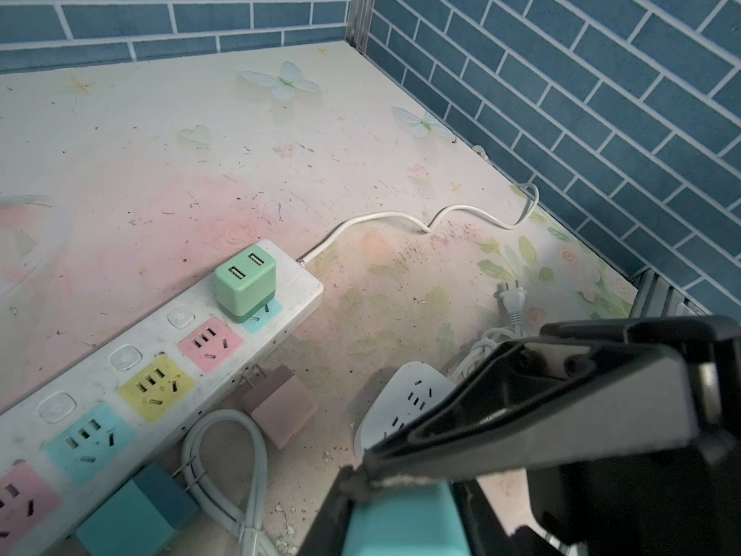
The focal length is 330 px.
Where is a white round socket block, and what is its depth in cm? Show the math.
Location: (404, 401)
Edges: (354, 434), (437, 371)
Size in the image = sqrt((437 - 354)^2 + (434 - 371)^2) = 104 px
Actual size ≈ 9.0 cm
Distance from the camera = focal length * actual size / size in the image = 330 * 9.0 / 104 = 28.6 cm
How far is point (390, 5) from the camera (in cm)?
66.1
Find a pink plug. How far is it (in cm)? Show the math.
Location: (280, 406)
Edges: (261, 381), (301, 429)
Size in the image = sqrt((301 - 261)^2 + (429 - 381)^2) = 62 px
Actual size ≈ 4.7 cm
Distance from the camera = focal length * actual size / size in the image = 330 * 4.7 / 62 = 25.0 cm
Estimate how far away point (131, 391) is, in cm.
22.6
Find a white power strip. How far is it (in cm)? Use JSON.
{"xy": [297, 296], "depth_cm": 30.3}
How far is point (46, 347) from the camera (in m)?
0.249
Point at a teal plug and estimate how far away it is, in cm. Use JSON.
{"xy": [404, 528], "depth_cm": 6.9}
